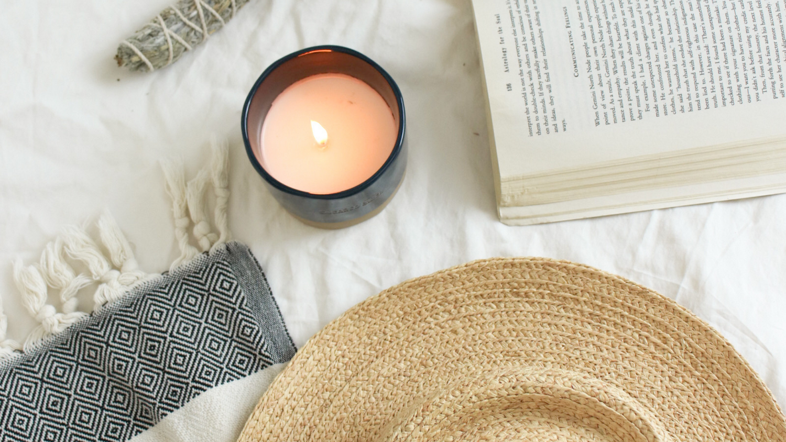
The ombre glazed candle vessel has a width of 0.091 m.
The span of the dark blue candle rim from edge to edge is 0.084 m.
